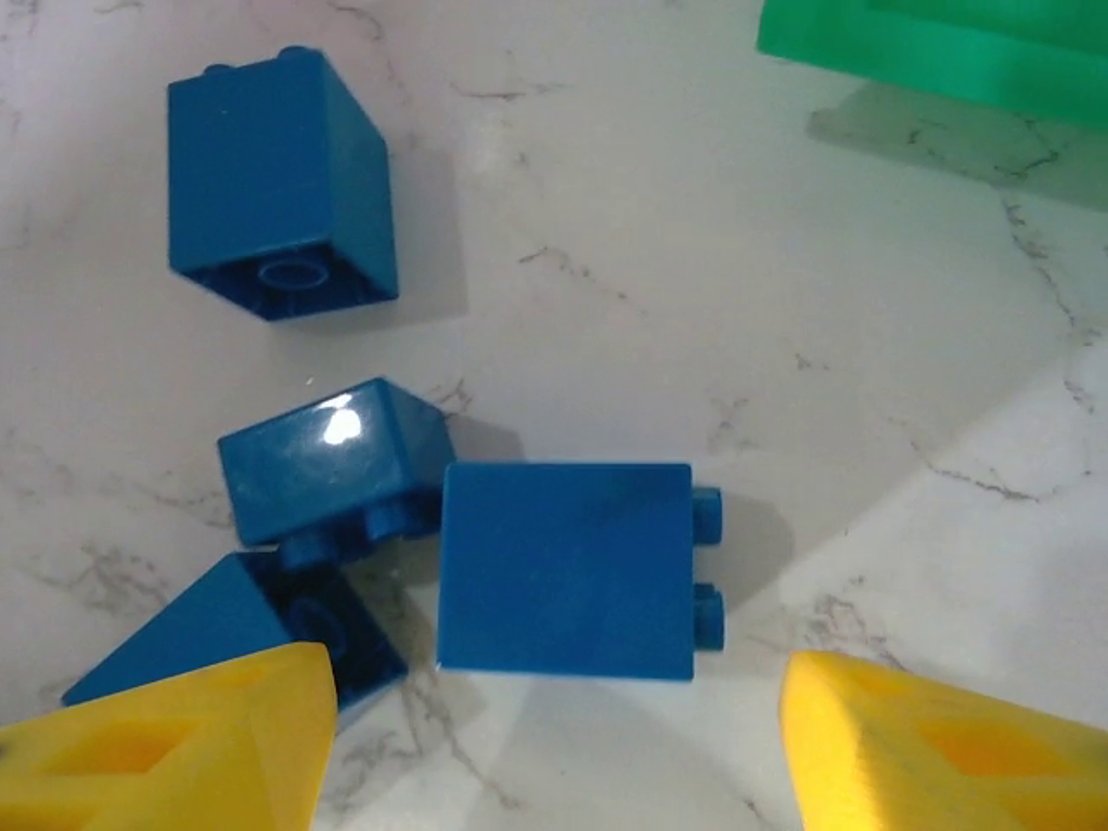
the blue lego seen at [279, 160] how wide
(in millimetres) Tell me briefly. Roughly 44 mm.
